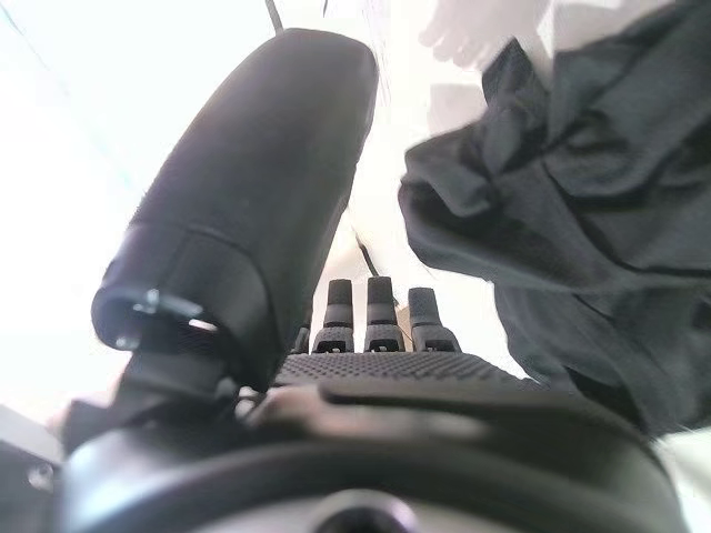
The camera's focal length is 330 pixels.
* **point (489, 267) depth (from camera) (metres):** 0.283
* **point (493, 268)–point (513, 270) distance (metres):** 0.017
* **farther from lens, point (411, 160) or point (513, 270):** point (411, 160)
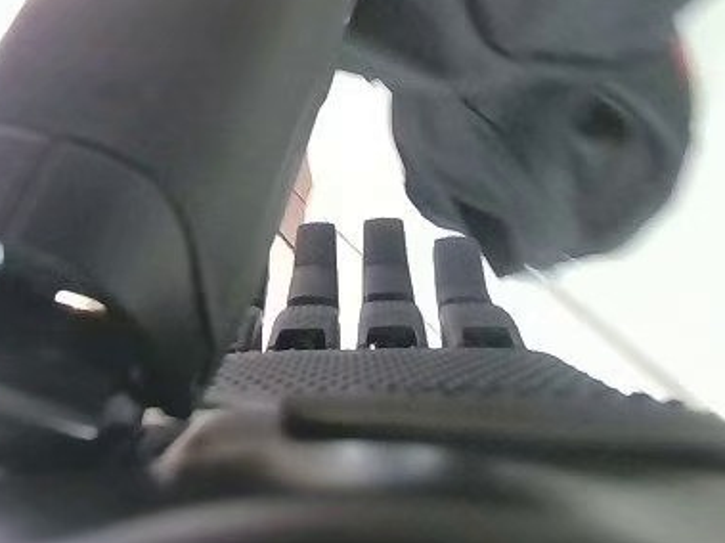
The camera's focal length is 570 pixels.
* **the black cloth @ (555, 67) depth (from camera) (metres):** 0.280
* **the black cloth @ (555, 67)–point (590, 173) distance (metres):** 0.079
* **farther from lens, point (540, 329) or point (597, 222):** point (540, 329)
